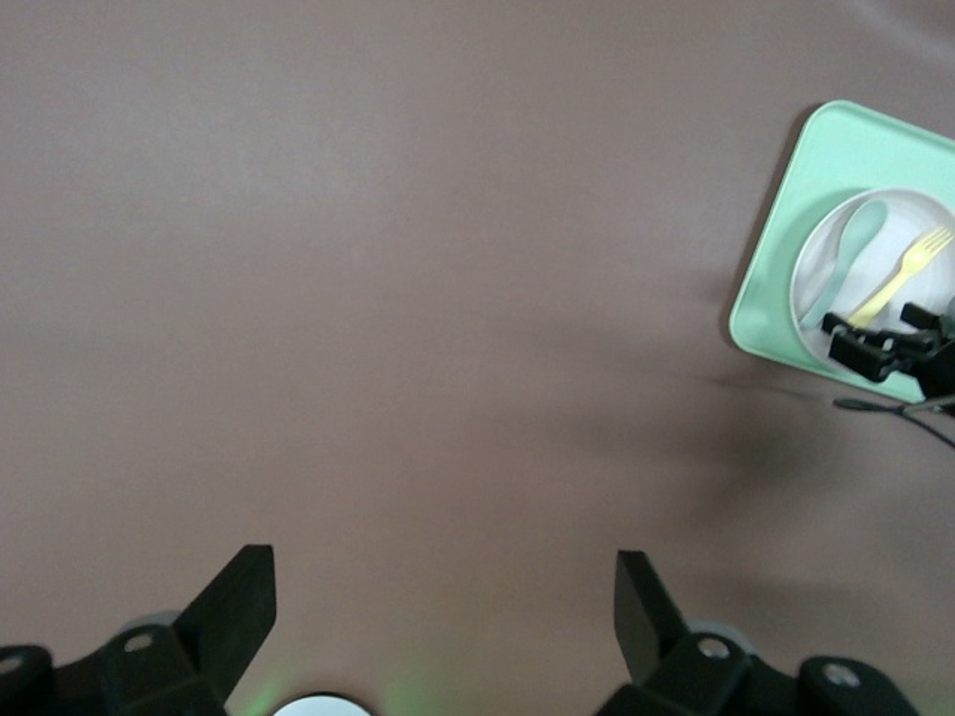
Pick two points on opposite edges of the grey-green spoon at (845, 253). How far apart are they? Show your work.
True size: about 14.8 cm
Edges: (799, 324), (880, 200)
Size in pixels = sqrt((880 - 799)^2 + (324 - 200)^2) = 148 px
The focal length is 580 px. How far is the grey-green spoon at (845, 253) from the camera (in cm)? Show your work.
Distance from the camera = focal length * true size / size in pixels = 580 * 14.8 / 148 = 58.0 cm
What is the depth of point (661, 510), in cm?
65.6
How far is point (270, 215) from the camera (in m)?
0.567
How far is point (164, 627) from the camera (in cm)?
11.0
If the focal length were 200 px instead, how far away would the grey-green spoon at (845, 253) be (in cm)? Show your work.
Distance from the camera = focal length * true size / size in pixels = 200 * 14.8 / 148 = 20.0 cm
